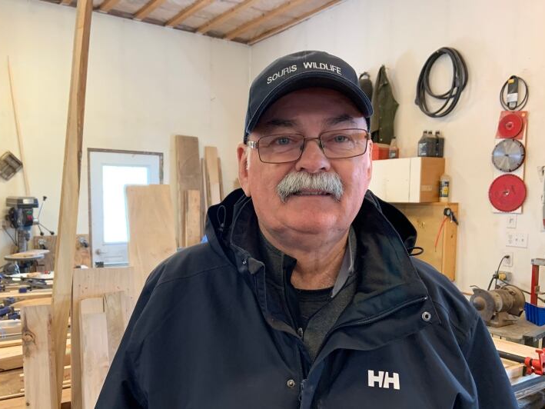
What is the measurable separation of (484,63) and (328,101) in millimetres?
3013

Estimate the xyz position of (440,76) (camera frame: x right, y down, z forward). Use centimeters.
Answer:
(148, -113, 381)

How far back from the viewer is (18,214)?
442cm

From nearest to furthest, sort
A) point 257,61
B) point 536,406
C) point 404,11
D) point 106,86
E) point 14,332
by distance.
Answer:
point 536,406 → point 14,332 → point 404,11 → point 106,86 → point 257,61

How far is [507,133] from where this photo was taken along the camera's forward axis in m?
3.29

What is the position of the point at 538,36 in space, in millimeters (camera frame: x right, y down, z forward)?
(1928, -1217, 3116)

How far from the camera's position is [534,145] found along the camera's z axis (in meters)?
3.16

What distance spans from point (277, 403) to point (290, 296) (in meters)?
0.24

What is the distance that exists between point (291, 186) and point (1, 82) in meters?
4.73

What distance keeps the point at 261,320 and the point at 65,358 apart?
59.2 inches

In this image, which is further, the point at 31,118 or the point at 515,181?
the point at 31,118

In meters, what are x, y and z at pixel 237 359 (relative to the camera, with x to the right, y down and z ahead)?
(-0.07, 0.34, 0.94)

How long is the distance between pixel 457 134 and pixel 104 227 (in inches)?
157

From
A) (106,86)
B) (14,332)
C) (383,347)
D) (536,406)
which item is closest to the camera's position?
(383,347)

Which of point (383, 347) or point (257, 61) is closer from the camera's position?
point (383, 347)

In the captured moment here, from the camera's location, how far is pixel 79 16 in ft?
6.19

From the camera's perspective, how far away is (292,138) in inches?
40.5

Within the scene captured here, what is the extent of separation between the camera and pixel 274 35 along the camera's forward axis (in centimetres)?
582

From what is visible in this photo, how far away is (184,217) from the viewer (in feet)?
18.3

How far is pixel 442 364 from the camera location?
3.07 feet

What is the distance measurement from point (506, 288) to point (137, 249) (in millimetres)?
2233

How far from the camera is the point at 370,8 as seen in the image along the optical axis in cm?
446

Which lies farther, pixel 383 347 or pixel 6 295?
pixel 6 295
